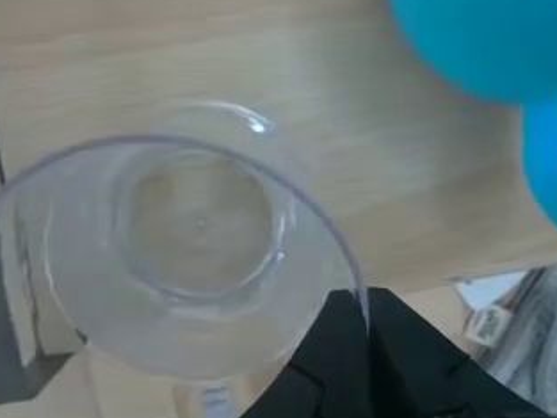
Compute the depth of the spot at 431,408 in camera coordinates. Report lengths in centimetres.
6.4 centimetres
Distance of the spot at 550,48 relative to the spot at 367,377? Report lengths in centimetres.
7.4 centimetres
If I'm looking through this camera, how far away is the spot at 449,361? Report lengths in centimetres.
7.4 centimetres
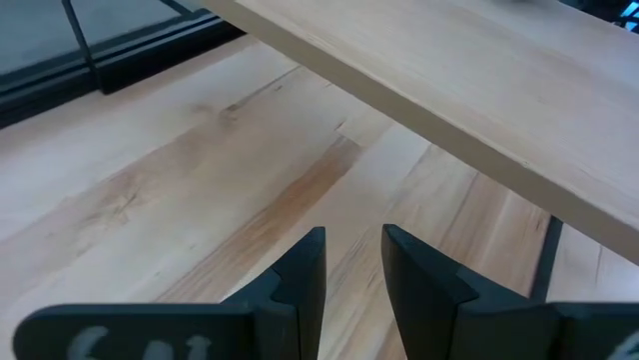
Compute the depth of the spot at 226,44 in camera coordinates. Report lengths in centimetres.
38.0 centimetres
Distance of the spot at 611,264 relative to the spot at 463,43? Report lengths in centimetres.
26.1 centimetres
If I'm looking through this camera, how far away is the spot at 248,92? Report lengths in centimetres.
33.5 centimetres
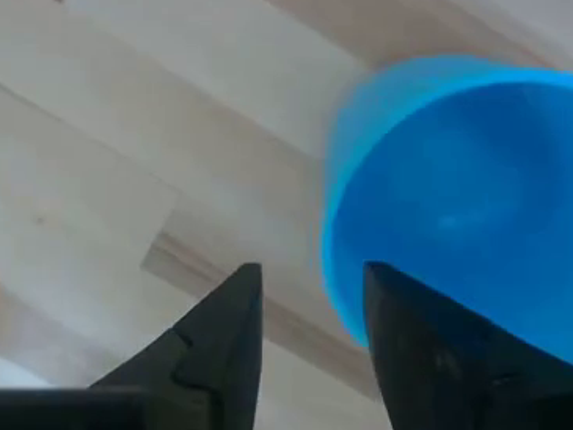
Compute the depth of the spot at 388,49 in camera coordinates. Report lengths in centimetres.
19.8 centimetres
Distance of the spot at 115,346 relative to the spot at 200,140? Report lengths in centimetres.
11.6 centimetres
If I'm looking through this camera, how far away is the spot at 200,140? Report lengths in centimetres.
21.5 centimetres
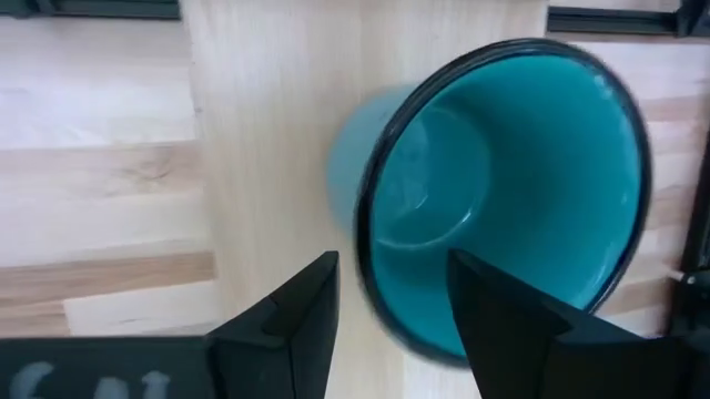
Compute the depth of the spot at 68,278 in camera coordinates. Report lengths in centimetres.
30.9 centimetres
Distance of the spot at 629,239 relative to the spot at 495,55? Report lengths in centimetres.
9.1 centimetres
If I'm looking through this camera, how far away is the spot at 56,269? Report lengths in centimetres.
30.5 centimetres
